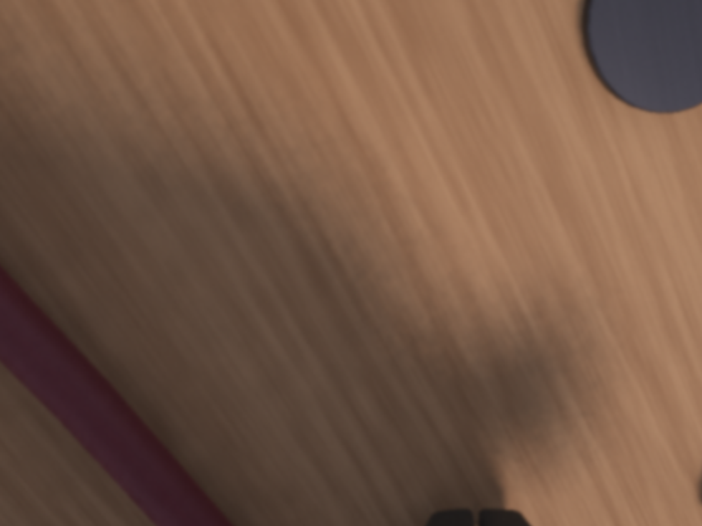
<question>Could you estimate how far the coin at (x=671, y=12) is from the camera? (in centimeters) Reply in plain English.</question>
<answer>The coin at (x=671, y=12) has a depth from the camera of 9.0 cm.</answer>
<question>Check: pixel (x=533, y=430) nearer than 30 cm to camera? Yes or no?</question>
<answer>yes</answer>
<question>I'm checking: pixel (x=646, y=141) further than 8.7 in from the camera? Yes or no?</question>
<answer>no</answer>
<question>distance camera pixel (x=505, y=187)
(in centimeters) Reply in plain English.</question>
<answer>Looking through the camera, pixel (x=505, y=187) is about 9.5 cm away.</answer>
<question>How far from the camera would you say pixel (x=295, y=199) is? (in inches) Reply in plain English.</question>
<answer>The camera sees pixel (x=295, y=199) at a depth of 3.6 in.</answer>
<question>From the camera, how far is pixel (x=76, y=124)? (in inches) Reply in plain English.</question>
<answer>Along the camera's viewing axis, pixel (x=76, y=124) is 3.4 in out.</answer>
